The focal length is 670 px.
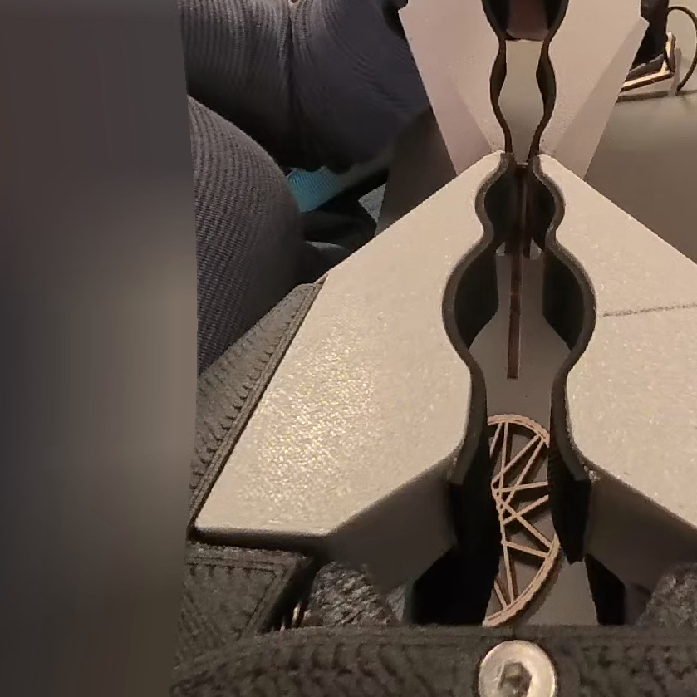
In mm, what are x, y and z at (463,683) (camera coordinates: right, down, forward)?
(9, 25, 55)

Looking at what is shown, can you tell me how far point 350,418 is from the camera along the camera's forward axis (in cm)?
8.2

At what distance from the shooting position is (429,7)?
0.493ft

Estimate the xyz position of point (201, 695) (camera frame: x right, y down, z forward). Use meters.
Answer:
(-0.010, 0.025, 0.060)

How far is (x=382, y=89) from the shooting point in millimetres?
362

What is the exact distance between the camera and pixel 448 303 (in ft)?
0.303

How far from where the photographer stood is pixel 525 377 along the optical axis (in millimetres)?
243

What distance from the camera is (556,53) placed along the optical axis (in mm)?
143

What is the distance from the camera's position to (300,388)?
8.7 centimetres

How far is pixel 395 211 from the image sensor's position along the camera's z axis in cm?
37.8

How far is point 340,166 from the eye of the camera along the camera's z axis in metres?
0.459

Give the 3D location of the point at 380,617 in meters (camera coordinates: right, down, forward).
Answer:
(0.004, 0.022, 0.064)
